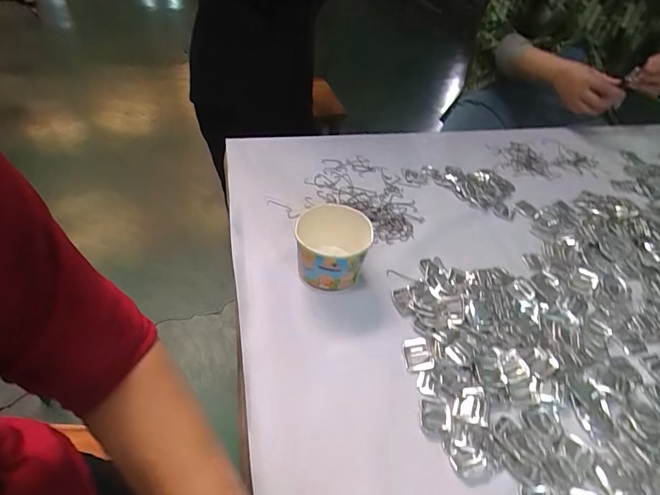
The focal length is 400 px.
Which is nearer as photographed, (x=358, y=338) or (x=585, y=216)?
(x=358, y=338)

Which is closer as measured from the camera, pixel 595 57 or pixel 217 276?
pixel 595 57

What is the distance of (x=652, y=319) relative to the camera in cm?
51.6

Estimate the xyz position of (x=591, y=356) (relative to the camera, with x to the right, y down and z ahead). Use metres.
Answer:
(0.299, 0.125, 0.462)

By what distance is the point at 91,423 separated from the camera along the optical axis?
301 millimetres

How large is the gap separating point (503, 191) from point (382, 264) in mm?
308

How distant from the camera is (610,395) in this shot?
0.427m

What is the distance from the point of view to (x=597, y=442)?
39.0 cm

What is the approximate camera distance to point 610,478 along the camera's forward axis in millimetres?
364

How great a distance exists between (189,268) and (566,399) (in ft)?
4.966

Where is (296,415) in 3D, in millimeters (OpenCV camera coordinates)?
(-33, 168, 403)

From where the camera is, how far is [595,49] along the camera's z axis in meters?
1.054

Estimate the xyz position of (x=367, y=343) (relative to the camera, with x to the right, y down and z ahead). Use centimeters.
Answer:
(4.3, 10.9, 45.8)

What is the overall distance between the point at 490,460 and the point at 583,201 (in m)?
0.522

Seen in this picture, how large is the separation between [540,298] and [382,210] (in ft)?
0.827

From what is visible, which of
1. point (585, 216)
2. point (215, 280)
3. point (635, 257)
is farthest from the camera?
point (215, 280)

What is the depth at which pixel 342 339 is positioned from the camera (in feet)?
1.524

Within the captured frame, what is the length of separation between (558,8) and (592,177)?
537 mm

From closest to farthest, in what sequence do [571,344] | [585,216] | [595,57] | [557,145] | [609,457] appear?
1. [609,457]
2. [571,344]
3. [585,216]
4. [557,145]
5. [595,57]

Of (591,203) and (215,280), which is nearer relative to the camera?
(591,203)

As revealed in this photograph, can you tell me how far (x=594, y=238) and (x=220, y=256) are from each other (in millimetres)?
1329

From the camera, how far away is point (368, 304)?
1.599 ft

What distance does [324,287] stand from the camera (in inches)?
19.28
